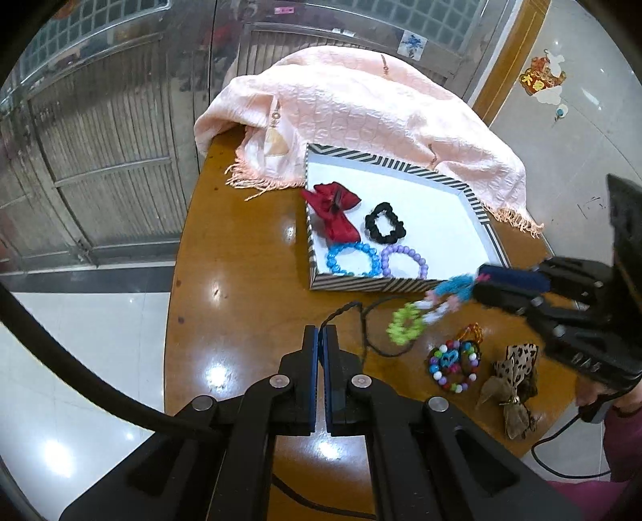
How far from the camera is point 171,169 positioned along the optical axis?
2.209 ft

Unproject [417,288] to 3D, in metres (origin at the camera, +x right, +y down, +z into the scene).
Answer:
(0.110, 0.022, 0.269)

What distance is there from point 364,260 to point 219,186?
220 millimetres

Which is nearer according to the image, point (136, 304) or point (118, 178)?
point (118, 178)

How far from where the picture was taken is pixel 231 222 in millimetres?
281

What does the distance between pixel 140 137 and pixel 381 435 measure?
87.9 centimetres

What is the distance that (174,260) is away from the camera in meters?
1.08

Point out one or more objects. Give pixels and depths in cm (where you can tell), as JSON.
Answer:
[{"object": "far-edge pink scarf", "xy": [361, 116], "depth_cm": 34.7}, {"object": "flower-bead necklace", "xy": [425, 311]}, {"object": "black cord", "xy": [363, 321]}, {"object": "striped tray", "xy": [361, 283], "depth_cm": 24.7}]

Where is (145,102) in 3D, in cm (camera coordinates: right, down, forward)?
(-50.3, -47.6, 44.4)

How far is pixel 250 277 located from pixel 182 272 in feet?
0.25

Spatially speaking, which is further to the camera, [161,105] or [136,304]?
[136,304]

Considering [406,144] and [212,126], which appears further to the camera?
[406,144]

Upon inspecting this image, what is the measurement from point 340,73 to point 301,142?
188mm

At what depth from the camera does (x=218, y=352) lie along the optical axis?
0.663 feet

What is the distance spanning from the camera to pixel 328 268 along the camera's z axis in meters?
0.27

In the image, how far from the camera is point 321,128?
0.37 metres

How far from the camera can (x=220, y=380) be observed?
189mm

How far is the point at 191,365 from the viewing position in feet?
0.62
